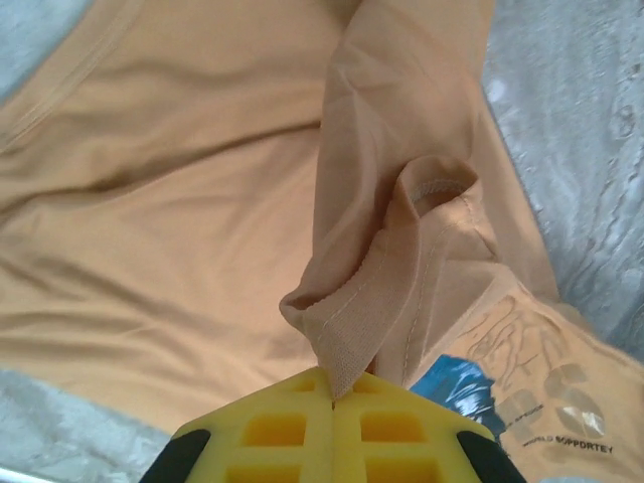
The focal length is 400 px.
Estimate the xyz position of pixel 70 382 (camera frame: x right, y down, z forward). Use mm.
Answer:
(-148, 81, 225)

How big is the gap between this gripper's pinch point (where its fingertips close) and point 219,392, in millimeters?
193

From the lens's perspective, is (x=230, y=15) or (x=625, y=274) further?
(x=625, y=274)

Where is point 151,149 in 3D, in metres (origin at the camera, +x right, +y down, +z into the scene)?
(-0.076, -0.040, 0.170)

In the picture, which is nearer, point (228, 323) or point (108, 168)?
point (108, 168)

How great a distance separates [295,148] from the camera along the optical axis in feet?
0.61

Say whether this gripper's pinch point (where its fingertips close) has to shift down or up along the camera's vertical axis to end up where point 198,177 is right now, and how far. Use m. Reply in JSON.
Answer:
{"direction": "up", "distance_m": 0.065}

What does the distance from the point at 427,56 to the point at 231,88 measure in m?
0.09

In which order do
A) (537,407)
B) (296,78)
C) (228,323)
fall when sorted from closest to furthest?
1. (296,78)
2. (228,323)
3. (537,407)

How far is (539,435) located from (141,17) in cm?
43.1

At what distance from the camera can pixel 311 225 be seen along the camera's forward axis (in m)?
0.21

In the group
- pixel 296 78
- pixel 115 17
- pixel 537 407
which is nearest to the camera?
pixel 115 17

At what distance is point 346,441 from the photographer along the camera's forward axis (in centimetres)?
6.0

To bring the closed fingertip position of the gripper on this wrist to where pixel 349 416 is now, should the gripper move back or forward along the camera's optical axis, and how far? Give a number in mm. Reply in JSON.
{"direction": "back", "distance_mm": 25}

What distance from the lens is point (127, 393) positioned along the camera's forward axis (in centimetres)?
24.0

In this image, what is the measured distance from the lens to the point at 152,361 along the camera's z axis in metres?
0.23

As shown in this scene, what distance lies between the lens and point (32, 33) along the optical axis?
140 mm

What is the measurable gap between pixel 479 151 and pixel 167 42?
15.7 centimetres

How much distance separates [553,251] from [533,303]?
41mm

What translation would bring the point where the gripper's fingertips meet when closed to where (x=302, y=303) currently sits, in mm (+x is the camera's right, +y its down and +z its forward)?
(-8, -18, 15)

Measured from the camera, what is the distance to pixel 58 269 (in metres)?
0.19

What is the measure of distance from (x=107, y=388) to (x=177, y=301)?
0.08 meters

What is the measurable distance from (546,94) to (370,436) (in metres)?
0.20

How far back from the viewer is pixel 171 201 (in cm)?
18.4

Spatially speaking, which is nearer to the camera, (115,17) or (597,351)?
(115,17)

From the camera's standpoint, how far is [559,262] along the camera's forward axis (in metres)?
0.28

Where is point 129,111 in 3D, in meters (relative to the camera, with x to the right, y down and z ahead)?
(-0.081, -0.054, 0.160)
